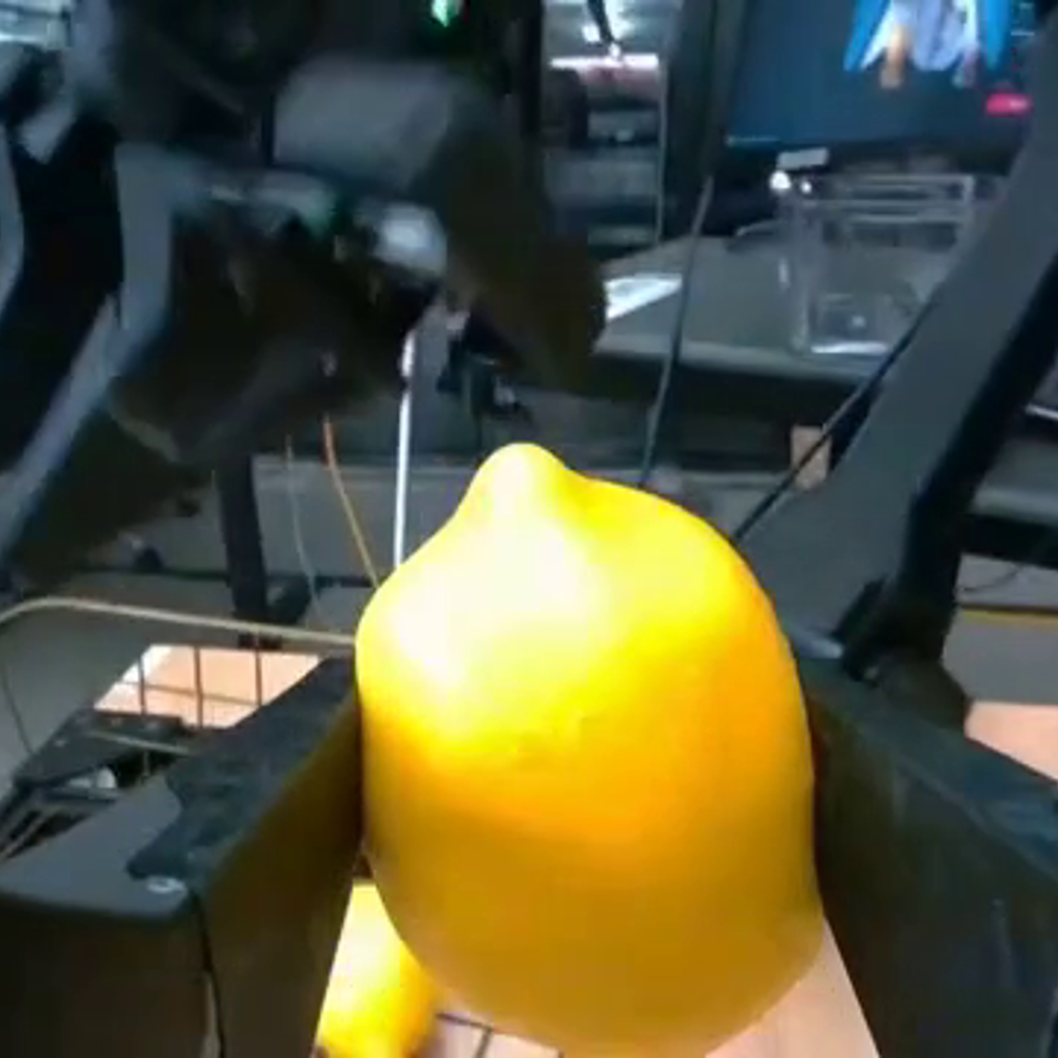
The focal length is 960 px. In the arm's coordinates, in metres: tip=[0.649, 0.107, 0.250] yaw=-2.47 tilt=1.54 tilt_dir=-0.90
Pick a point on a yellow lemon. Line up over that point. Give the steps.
Yellow lemon: at (589, 762)
Going straight down, the gripper lands at: (589, 704)
Offset right in the picture ≈ -0.001 m
Offset up in the picture ≈ -0.024 m
Picture right, in the arm's axes = (cos(yaw), sin(yaw)) = (cos(-2.47), sin(-2.47)) = (-0.783, -0.622)
Picture up, in the arm's axes = (-sin(yaw), cos(yaw)) = (0.622, -0.783)
Move = offset right × picture right + offset up × picture up = -0.001 × (-0.783, -0.622) + (-0.024) × (0.622, -0.783) = (-0.014, 0.019) m
New position = tip + move = (0.649, 0.107) + (-0.014, 0.019) = (0.635, 0.126) m
Distance to move = √((-0.014)² + 0.019²) = 0.024 m
Lined up to begin with (within 0.02 m)? 0.024 ≥ 0.02, so no
